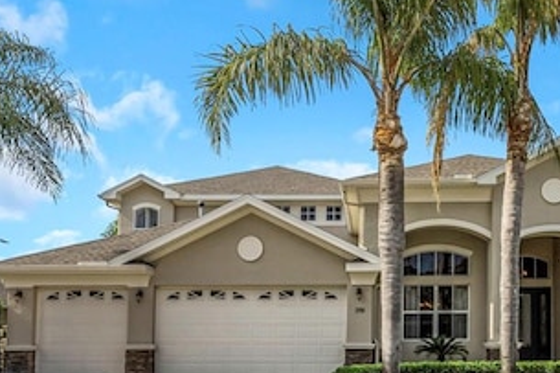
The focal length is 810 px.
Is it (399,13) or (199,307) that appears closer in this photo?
(399,13)

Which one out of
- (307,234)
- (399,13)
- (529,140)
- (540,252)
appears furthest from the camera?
(540,252)

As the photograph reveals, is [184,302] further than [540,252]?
No

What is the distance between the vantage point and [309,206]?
97.0 feet

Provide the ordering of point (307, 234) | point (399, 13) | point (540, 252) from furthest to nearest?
point (540, 252), point (307, 234), point (399, 13)

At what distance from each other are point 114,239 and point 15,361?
14.1 ft

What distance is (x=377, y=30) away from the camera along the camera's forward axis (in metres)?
12.7

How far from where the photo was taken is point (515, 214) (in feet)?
49.5

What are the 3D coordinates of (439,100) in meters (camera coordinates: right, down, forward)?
(2.64, -1.42, 13.32)

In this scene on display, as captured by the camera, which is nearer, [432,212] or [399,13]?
[399,13]

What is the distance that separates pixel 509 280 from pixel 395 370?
134 inches

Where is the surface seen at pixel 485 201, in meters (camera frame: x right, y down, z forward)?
(5.33, 0.38, 20.93)

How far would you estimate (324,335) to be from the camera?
19.0 meters

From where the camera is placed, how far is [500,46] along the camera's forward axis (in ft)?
49.1

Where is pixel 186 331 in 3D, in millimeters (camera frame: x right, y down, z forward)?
(-2230, 3459, 19252)

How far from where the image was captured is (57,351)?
765 inches

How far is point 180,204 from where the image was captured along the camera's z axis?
98.1 feet

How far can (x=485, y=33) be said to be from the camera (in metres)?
14.7

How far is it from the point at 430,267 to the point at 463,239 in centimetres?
118

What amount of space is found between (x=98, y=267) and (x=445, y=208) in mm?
8991

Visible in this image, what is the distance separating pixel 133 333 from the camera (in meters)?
19.1

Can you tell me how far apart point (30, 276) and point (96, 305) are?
1712 mm

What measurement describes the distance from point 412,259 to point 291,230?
4.75 metres
